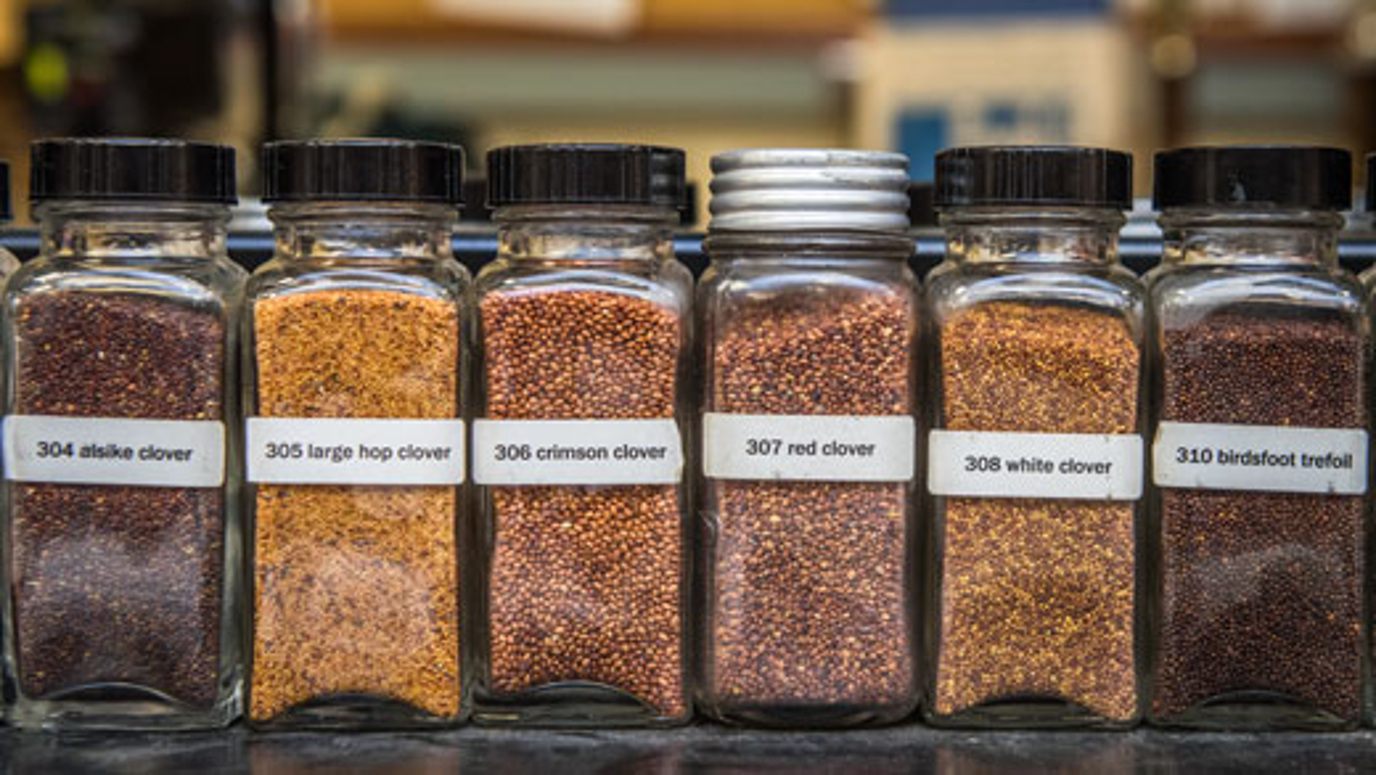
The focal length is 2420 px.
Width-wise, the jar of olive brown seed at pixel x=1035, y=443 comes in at 41 millimeters.
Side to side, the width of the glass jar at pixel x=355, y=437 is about 40 millimeters.
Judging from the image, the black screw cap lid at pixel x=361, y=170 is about 38 millimeters long.
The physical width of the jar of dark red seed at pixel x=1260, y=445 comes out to 41 millimeters.
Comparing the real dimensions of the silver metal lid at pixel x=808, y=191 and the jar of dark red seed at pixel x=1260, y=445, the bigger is the jar of dark red seed.
